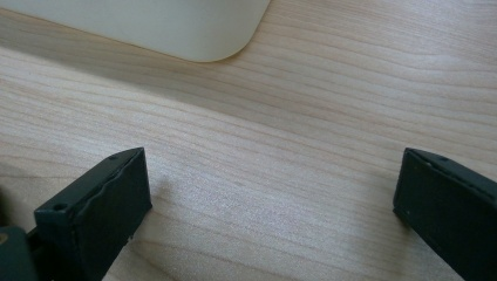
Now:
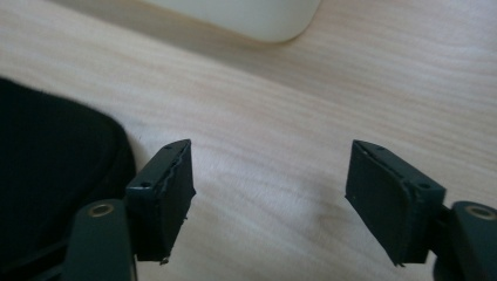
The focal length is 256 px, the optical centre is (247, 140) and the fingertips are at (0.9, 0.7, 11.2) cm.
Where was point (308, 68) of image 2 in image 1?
[253, 90]
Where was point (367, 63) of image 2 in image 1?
[324, 80]
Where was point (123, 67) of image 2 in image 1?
[20, 103]
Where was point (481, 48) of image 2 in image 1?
[452, 56]
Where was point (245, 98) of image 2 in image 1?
[173, 134]
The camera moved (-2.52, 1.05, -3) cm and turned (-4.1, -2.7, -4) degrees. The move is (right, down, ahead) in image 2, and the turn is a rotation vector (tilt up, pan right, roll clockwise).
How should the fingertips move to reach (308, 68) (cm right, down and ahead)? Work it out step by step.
Same point in image 1: (253, 90)
Lens distortion: small
Corrected for the turn = (253, 90) rotated by (4.1, 2.7, 4) degrees = (269, 72)
Disparity in x = 269 − 308 = -39 px
Pixels from centre = 269 − 247 = 22 px
Depth = (focal length × move right − pixels from centre × move ahead) / disparity = (256 × (-2.52) − 22 × (-3)) / (-39) = (-645.12 − (-66)) / (-39) = -579.12 / (-39) = 14.8 cm
Right of the camera = (x − centre x) × depth / focal length = (308 − 247) × 14.8 / 256 = 3.5 cm
Down from the camera = (y − centre y) × depth / focal length = (68 − 140) × 14.8 / 256 = -4.2 cm
Offset = (right, down, depth) − fingertips = (3.5, -4.2, 14.8) − (0.9, 0.7, 11.2) = (2.6, -4.9, 3.6) cm
If I closed now, would that point be between the fingertips? no
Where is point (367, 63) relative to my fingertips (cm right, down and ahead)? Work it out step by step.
Same point in image 1: (324, 80)
Lens distortion: small
Corrected for the turn = (324, 80) rotated by (4.1, 2.7, 4) degrees = (344, 65)
Disparity in x = 344 − 367 = -23 px
Pixels from centre = 344 − 247 = 97 px
Depth = (focal length × move right − pixels from centre × move ahead) / disparity = (256 × (-2.52) − 97 × (-3)) / (-23) = (-645.12 − (-291)) / (-23) = -354.12 / (-23) = 15.4 cm
Right of the camera = (x − centre x) × depth / focal length = (367 − 247) × 15.4 / 256 = 7.2 cm
Down from the camera = (y − centre y) × depth / focal length = (63 − 140) × 15.4 / 256 = -4.6 cm
Offset = (right, down, depth) − fingertips = (7.2, -4.6, 15.4) − (0.9, 0.7, 11.2) = (6.3, -5.3, 4.2) cm
If I closed now, would that point be between the fingertips? no
